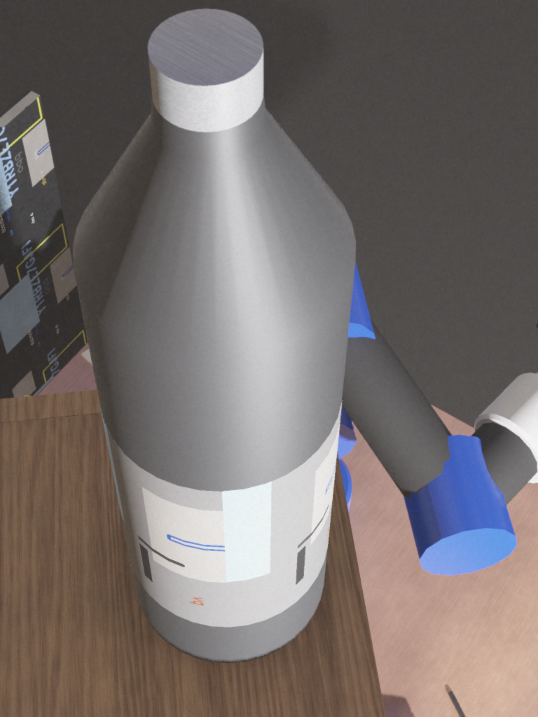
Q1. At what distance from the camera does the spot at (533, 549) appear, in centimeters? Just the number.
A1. 126.3

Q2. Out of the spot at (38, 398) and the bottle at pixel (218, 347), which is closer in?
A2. bottle at pixel (218, 347)

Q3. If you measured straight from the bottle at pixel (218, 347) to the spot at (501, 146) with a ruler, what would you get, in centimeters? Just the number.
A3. 253.6

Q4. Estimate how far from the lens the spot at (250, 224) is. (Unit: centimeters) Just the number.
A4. 34.3

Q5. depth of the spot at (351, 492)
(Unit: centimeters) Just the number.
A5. 126.5

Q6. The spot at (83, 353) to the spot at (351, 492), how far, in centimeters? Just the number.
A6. 35.3

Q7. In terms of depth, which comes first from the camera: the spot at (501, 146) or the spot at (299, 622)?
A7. spot at (299, 622)

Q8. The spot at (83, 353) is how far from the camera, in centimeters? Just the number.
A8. 139.8

